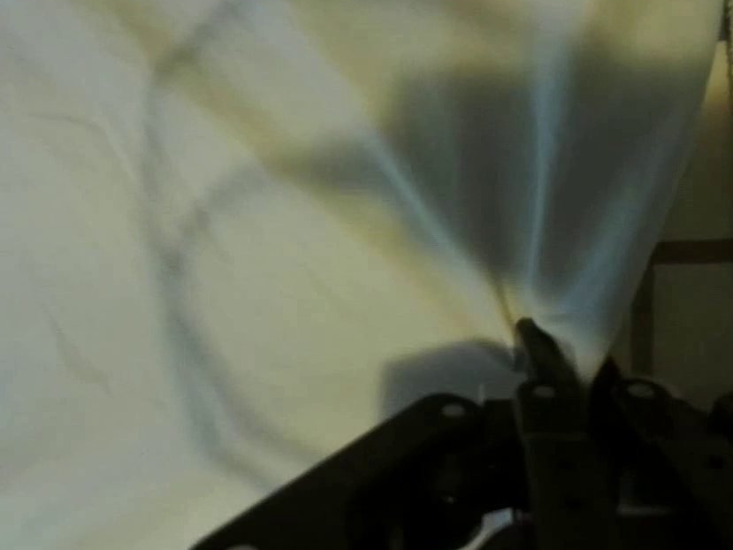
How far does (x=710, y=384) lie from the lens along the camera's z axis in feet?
0.788

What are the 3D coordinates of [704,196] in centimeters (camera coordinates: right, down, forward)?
(12.7, -3.0, 23.1)

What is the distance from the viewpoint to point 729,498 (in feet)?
0.275

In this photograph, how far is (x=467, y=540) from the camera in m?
0.121

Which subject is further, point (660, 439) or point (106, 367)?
point (106, 367)

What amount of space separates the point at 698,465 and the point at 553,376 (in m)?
0.042

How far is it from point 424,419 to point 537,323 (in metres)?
0.057

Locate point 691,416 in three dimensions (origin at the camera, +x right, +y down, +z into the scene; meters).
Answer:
(0.061, 0.026, 0.115)

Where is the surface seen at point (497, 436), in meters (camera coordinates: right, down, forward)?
(0.025, 0.030, 0.120)

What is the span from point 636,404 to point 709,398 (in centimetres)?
15.1

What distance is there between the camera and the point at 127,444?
28.3cm

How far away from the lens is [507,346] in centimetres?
18.8

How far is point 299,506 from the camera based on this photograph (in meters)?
0.096

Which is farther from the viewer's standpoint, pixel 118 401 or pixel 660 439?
pixel 118 401

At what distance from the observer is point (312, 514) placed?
0.094 m

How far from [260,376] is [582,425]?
6.14 inches

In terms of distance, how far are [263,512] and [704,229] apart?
204 millimetres

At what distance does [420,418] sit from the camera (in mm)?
116

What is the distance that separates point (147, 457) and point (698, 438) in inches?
9.23

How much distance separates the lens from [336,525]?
91 mm
